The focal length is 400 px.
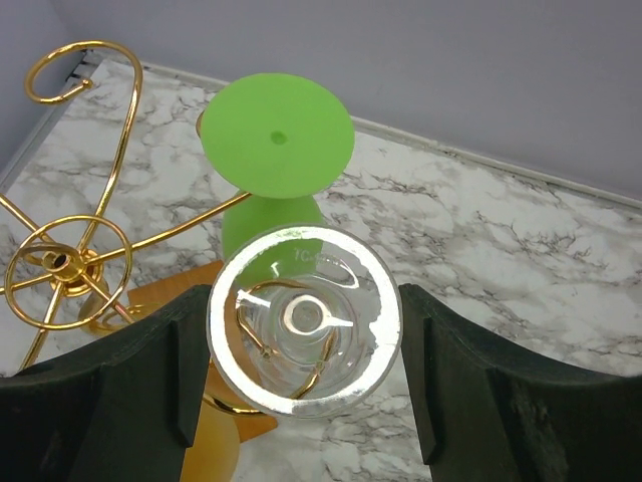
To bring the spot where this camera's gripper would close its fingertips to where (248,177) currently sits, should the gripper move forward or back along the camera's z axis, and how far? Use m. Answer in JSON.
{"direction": "forward", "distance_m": 0.031}

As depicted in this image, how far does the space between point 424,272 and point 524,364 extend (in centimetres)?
47.6

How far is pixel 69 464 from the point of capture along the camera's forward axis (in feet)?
0.215

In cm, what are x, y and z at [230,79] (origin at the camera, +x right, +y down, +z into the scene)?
(-15.3, -26.7, 64.3)

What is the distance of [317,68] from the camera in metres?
0.574

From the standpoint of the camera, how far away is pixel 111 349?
0.086m

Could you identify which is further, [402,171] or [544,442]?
[402,171]

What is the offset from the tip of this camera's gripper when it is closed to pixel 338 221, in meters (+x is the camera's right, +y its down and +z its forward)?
(0.027, -0.050, 0.410)

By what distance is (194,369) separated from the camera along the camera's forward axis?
12.1 cm

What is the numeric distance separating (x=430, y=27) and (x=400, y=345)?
45.2 centimetres

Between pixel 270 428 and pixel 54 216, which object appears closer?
pixel 270 428

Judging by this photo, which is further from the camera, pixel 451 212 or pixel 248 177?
pixel 451 212

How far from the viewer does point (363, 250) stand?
0.146 m

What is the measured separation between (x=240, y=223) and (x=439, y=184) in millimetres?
408

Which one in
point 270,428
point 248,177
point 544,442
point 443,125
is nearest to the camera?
point 544,442

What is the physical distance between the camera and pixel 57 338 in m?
0.472

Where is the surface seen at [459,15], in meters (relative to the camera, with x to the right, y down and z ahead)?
(0.155, -0.258, 0.443)

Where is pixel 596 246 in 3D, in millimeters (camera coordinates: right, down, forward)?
(402, 5, 574)

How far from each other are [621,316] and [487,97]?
13.85 inches

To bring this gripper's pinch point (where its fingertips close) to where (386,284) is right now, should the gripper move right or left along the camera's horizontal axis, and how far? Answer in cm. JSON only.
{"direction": "right", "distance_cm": 2.9}

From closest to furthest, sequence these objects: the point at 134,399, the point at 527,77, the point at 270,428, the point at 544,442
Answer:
1. the point at 544,442
2. the point at 134,399
3. the point at 270,428
4. the point at 527,77

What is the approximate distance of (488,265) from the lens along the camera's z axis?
21.62 inches

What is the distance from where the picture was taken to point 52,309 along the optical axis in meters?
0.177

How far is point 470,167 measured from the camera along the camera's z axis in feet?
2.013

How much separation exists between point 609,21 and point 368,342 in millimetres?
468

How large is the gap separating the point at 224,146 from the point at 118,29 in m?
0.584

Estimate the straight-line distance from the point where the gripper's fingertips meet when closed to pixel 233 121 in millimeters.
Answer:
98
